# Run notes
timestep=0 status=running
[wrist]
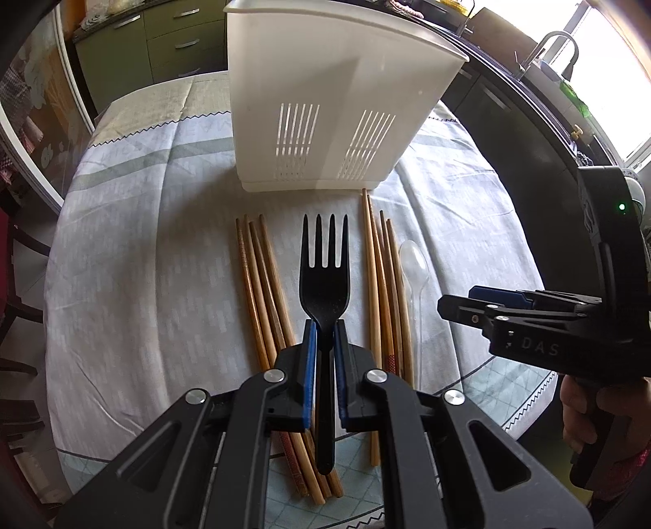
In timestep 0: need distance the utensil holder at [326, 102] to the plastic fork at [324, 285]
109 mm.

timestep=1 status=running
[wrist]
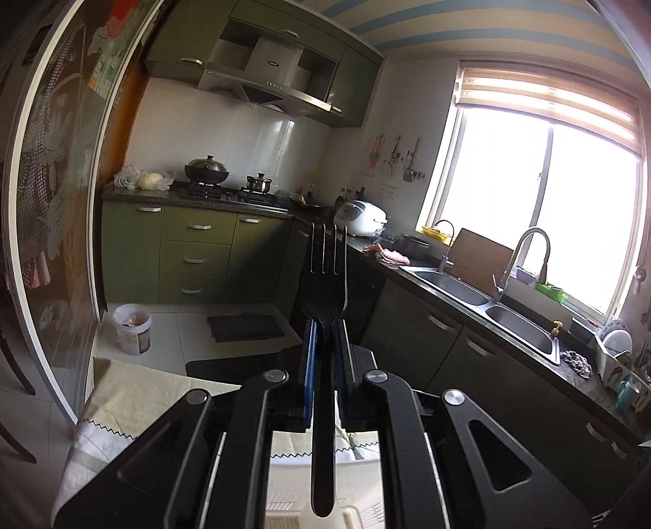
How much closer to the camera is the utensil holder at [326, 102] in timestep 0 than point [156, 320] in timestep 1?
1223 mm.

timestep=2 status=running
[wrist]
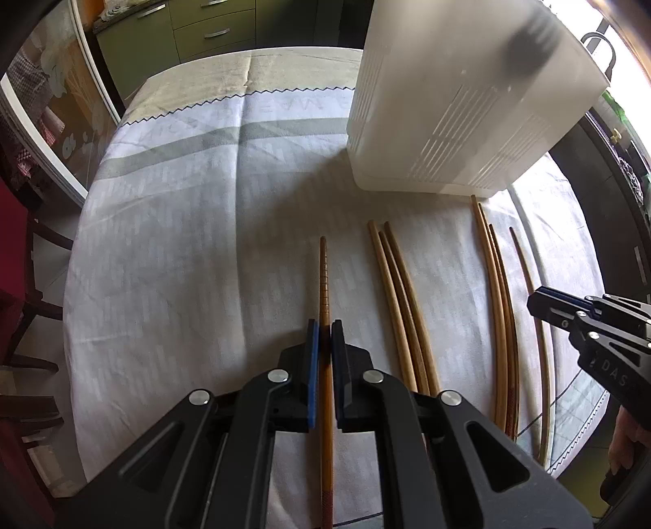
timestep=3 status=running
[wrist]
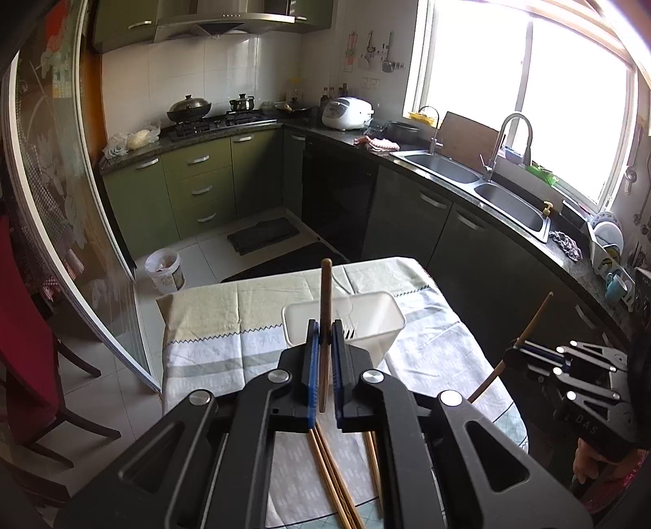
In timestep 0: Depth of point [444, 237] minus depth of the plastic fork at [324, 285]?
107 mm.

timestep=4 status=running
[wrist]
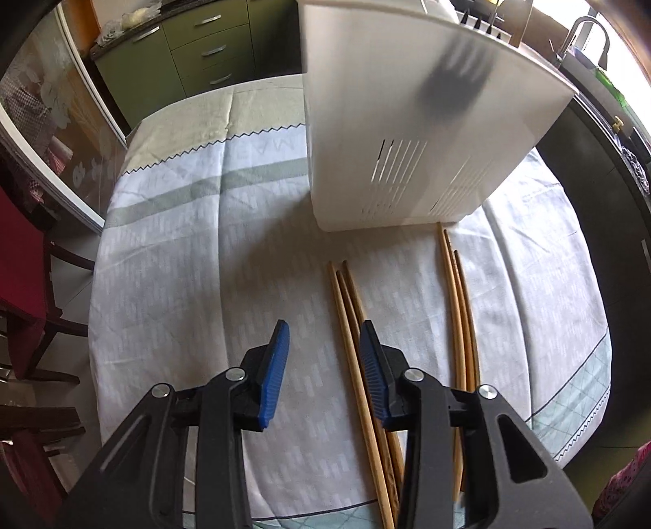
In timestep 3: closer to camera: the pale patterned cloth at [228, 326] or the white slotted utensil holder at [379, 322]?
The white slotted utensil holder.

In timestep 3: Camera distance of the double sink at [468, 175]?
1091 mm.

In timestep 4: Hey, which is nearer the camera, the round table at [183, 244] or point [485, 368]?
Point [485, 368].

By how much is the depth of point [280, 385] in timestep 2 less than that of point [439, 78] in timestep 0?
37 mm.

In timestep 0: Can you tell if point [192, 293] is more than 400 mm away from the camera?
No.

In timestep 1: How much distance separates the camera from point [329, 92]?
1572 mm.

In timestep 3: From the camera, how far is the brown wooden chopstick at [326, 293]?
132 mm.

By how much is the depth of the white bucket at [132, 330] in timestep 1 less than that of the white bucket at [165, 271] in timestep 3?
262 mm.

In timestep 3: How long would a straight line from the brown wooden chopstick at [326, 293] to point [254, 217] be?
1964 mm.

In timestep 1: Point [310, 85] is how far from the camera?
1754 mm.

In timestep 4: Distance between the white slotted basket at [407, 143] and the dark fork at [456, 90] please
37 mm.

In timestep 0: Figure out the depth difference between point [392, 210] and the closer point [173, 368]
86 mm.

